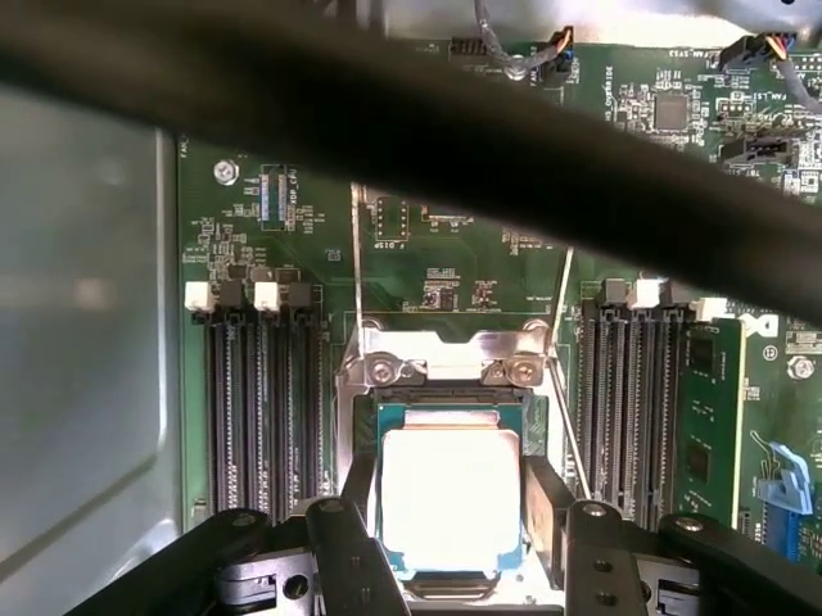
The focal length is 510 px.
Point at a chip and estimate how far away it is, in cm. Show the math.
Pixel: (669, 105)
Edges: (671, 94), (671, 130)
Apparent size = 130 - 94 = 36 px
Actual size ≈ 1.2 cm
Distance from the camera = focal length × actual size / apparent size = 510 × 1.2 / 36 = 17.0 cm
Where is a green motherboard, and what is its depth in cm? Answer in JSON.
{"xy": [420, 266], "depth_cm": 16.7}
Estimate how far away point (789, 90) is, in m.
0.167
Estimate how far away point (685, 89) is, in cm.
16.6
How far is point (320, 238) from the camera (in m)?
0.165
